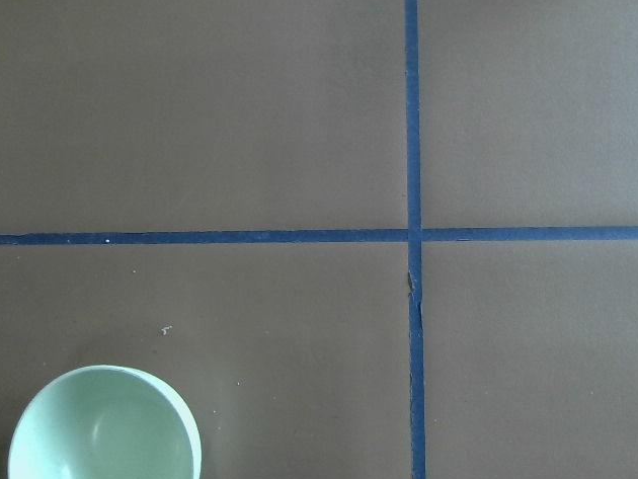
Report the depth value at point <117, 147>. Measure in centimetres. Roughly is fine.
40 cm
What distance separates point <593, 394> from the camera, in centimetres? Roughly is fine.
34 cm
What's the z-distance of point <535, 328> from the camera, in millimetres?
351 mm
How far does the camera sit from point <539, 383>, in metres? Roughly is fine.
0.35 m
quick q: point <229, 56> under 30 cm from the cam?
No
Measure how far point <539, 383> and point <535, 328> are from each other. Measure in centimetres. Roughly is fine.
4 cm
